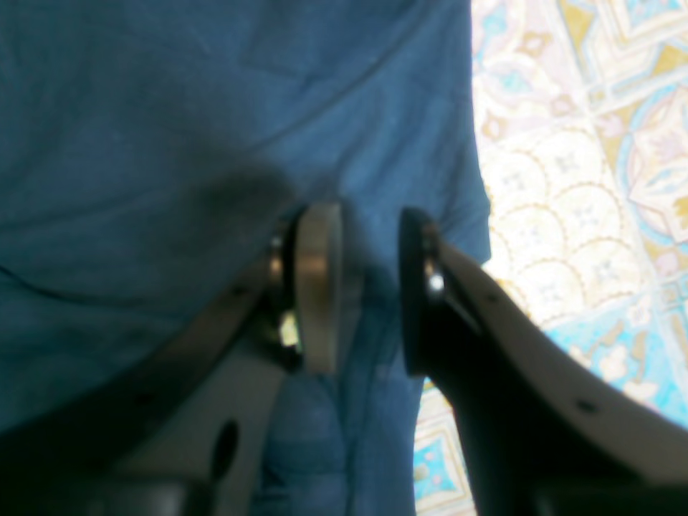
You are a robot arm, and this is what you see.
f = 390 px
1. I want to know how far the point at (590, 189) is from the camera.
18.7cm, roughly.
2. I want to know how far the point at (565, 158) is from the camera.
18.9cm, roughly.
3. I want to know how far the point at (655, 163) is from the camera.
18.5cm, roughly.
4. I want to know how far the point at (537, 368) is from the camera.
6.1cm, roughly.
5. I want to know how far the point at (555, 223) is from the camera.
18.9cm, roughly.
